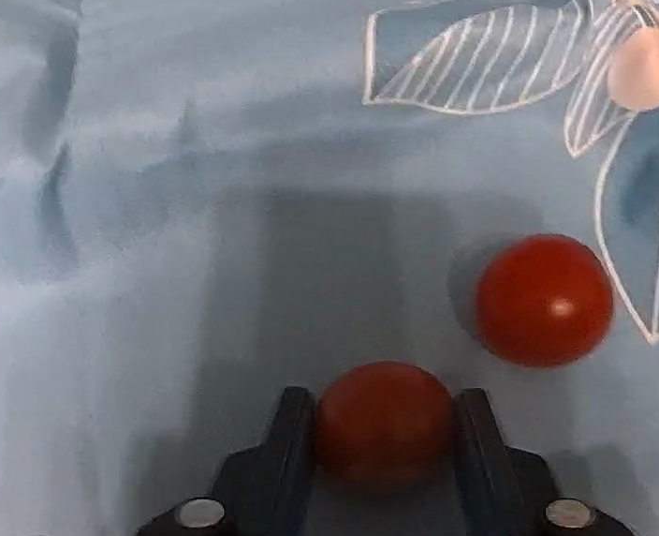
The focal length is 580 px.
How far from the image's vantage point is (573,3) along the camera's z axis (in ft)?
0.512

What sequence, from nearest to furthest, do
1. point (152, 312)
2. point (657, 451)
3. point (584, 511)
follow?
point (584, 511), point (657, 451), point (152, 312)

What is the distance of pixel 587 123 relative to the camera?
16.0cm

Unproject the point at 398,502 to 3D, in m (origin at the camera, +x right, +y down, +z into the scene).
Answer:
(0.014, 0.051, 0.117)

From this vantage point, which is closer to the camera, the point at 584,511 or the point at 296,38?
the point at 584,511

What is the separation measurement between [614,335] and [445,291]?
0.152 feet

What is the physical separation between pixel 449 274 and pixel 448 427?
46 mm

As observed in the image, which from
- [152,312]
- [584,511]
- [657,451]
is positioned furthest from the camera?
[152,312]

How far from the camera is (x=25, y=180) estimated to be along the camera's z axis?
5.05 inches

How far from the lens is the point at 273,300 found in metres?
0.142

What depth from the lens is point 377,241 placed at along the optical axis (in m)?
0.148

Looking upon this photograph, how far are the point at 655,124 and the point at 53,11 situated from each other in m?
0.213

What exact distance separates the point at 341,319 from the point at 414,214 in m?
0.035

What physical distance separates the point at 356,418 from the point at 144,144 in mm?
83

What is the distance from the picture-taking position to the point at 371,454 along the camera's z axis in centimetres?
10.4

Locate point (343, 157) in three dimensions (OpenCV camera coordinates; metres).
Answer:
(0.003, -0.029, 0.149)

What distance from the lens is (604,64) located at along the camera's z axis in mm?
154

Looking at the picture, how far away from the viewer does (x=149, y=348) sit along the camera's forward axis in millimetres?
137

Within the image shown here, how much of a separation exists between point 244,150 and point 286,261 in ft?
0.099

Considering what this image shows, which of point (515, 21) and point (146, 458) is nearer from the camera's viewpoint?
point (146, 458)

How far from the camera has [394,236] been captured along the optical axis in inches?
5.83

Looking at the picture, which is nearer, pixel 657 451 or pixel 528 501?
pixel 528 501

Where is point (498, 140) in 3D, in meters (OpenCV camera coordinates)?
(0.048, -0.037, 0.158)
